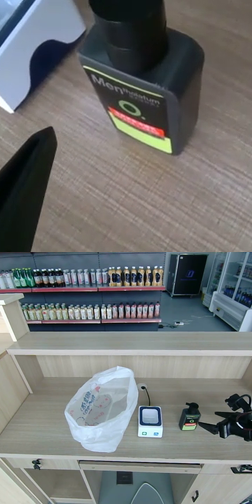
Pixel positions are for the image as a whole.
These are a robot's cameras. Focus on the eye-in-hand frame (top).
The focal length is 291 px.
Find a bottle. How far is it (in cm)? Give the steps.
Position in the image: (142, 80)
Edge pixels: (80, 62), (200, 77)
Span in the image = sqrt((200 - 80)^2 + (77 - 62)^2) = 121 px
Actual span: about 6.2 cm
Distance = focal length * actual span / span in the image = 291 * 6.2 / 121 = 14.9 cm
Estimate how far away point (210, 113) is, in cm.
23.8
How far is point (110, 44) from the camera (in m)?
0.127
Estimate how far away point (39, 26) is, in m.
0.225
